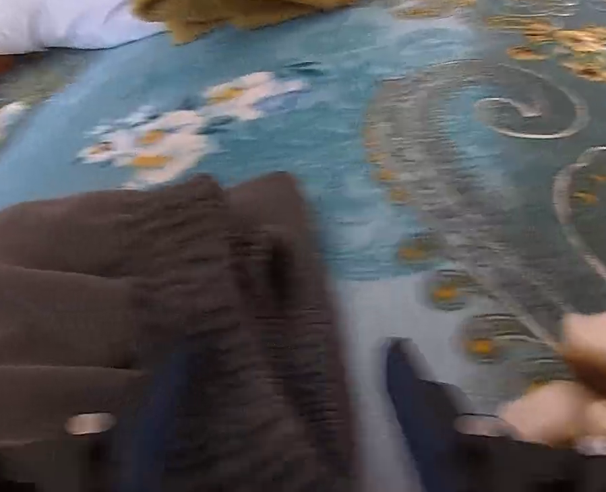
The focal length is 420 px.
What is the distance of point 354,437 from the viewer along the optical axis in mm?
141

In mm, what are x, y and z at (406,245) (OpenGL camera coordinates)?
(49, 0, -193)

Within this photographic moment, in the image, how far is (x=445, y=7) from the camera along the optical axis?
1.139ft

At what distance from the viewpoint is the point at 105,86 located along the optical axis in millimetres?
485

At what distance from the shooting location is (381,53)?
31.6cm

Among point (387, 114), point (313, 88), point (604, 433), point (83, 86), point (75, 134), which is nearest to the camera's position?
point (604, 433)

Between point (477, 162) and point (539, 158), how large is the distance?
0.123 ft

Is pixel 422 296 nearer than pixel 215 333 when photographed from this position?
No

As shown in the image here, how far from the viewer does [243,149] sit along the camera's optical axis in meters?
0.285

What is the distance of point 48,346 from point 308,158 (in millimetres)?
183

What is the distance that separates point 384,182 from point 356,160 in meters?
0.028

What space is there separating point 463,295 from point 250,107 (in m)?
0.232

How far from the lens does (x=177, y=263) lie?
0.530 ft

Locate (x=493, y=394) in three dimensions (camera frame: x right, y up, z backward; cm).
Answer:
(7.2, -5.6, -13.6)

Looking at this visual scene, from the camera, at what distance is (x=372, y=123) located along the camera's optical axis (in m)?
0.260

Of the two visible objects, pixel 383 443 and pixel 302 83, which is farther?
pixel 302 83

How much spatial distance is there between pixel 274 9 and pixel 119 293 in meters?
0.384

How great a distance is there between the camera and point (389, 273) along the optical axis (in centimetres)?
18.6

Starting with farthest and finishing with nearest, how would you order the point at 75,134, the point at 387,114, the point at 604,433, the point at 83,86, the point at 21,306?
the point at 83,86 → the point at 75,134 → the point at 387,114 → the point at 21,306 → the point at 604,433

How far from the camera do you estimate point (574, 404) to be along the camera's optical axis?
0.398 ft

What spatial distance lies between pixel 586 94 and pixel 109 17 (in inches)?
26.91

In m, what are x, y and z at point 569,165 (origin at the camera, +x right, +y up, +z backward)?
(0.147, 0.043, -0.190)

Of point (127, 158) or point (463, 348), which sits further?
point (127, 158)
